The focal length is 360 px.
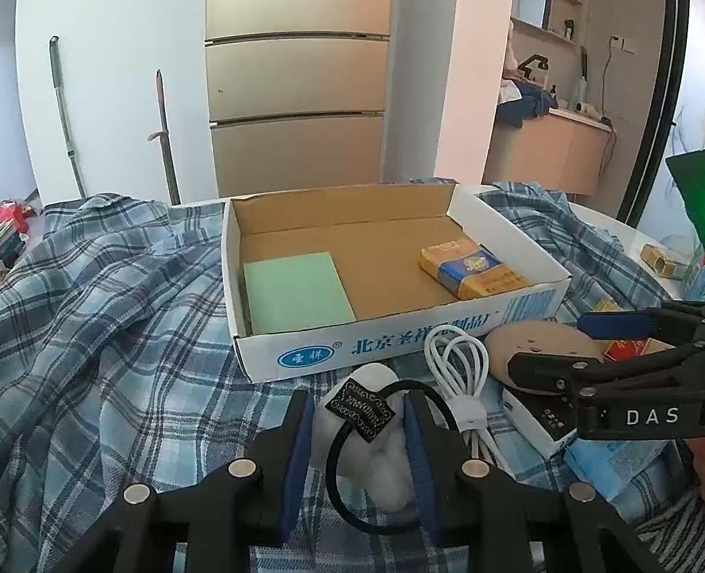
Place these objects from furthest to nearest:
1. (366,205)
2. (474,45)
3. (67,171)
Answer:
(67,171), (474,45), (366,205)

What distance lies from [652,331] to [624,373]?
3.46 inches

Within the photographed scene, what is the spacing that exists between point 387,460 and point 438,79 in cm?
134.3

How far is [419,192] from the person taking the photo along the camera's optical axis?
368mm

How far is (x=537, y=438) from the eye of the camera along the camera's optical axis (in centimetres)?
16.7

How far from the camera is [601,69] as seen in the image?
139.6 cm

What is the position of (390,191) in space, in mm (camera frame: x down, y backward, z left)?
(-97, -358, -38)

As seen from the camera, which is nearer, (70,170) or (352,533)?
(352,533)

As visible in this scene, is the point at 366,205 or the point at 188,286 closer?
the point at 188,286

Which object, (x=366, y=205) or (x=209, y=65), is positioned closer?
(x=366, y=205)

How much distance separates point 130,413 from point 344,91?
1.02 metres

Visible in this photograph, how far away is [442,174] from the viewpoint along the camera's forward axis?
1.31 meters

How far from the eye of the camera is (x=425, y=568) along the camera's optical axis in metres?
0.12

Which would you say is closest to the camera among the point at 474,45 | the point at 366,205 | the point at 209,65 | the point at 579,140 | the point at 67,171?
the point at 366,205

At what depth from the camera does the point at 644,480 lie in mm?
139

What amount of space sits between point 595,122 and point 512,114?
1.840ft

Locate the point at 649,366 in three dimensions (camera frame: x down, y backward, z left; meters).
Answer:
(0.030, -0.105, -0.120)

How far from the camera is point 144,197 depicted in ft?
4.59

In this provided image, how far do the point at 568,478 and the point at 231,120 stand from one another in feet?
3.49

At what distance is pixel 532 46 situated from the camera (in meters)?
1.41

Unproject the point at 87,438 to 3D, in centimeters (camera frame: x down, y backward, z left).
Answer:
(8.5, -15.3, 15.6)

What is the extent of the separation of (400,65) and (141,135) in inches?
45.20

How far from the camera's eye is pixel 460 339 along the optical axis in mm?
209
